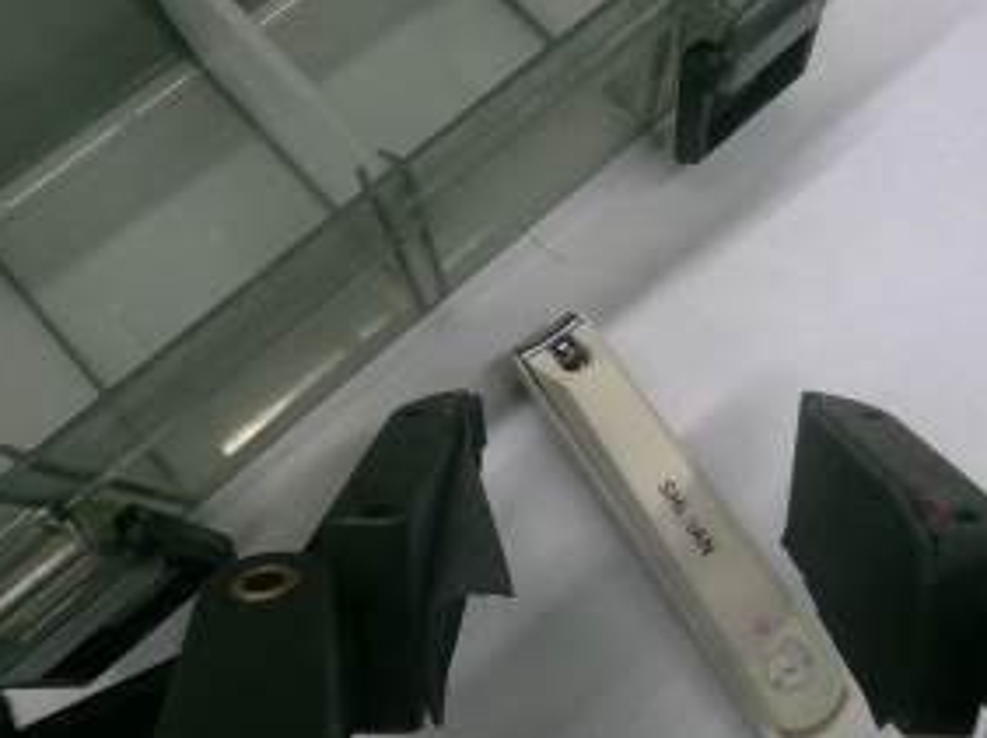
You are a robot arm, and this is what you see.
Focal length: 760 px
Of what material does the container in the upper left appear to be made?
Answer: It appears to be made of transparent plastic.
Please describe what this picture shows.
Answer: The picture shows a cream nail clipper lying on a white surface between the dark jaws of a gripper, beside a transparent compartmented box with dark latches.
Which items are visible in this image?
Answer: A nail clipper, a transparent compartmented box and the dark jaws of a gripper are visible on a white surface.
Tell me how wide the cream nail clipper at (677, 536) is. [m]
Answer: 0.014 m
